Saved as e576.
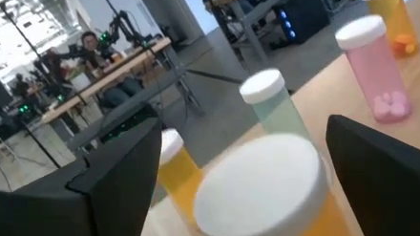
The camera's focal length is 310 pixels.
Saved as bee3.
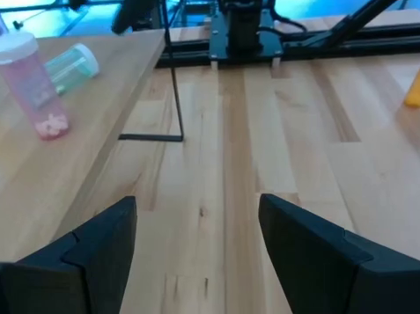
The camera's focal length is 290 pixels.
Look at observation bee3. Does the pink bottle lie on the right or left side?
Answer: Left.
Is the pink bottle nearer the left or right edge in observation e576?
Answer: Right.
